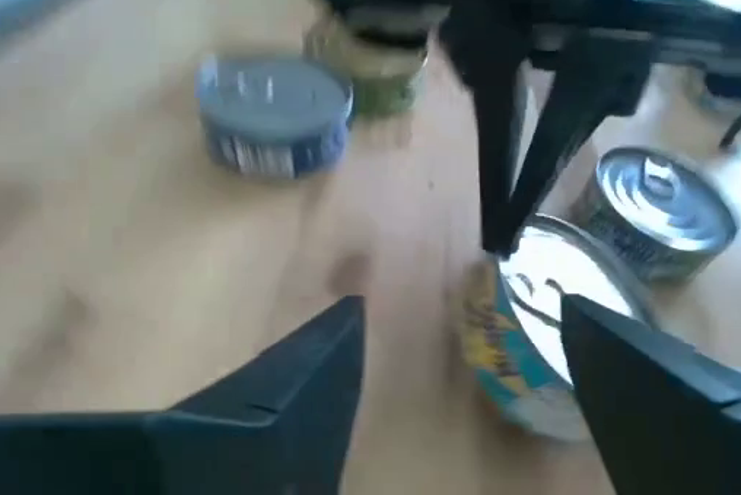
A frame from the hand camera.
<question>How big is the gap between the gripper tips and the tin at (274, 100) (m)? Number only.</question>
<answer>0.200</answer>
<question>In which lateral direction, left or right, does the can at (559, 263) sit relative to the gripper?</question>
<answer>right</answer>
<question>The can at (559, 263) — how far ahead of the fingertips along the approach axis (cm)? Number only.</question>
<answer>7.2</answer>
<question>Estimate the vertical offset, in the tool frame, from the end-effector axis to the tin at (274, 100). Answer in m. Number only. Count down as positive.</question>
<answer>-0.033</answer>
